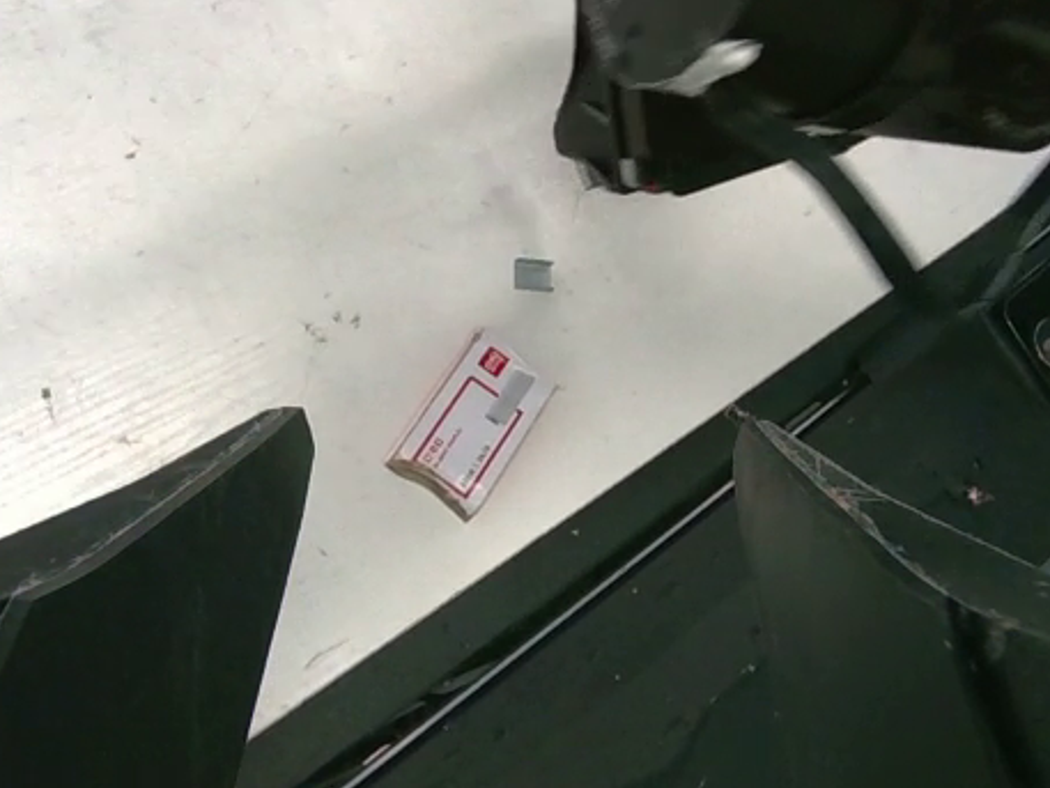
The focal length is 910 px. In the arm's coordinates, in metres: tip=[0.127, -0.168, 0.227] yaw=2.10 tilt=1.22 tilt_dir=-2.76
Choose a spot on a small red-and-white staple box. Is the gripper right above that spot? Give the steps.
Small red-and-white staple box: pixel (474, 423)
Where the gripper would land: (339, 538)
Offset right in the picture ~ 0.048 m
Offset up in the picture ~ 0.046 m
Picture right, in the arm's axes = (cos(yaw), sin(yaw)) = (cos(2.10), sin(2.10)) = (-0.505, 0.863)
Picture up, in the arm's axes = (-sin(yaw), cos(yaw)) = (-0.863, -0.505)
Move = offset right * picture right + offset up * picture up = 0.048 * (-0.505, 0.863) + 0.046 * (-0.863, -0.505) = (-0.064, 0.018) m
Target = tip + move = (0.127, -0.168) + (-0.064, 0.018) = (0.063, -0.150) m
Length of the move = sqrt((-0.064)**2 + 0.018**2) = 0.066 m
Lined up (within 0.02 m)? 0.066 >= 0.02, so no
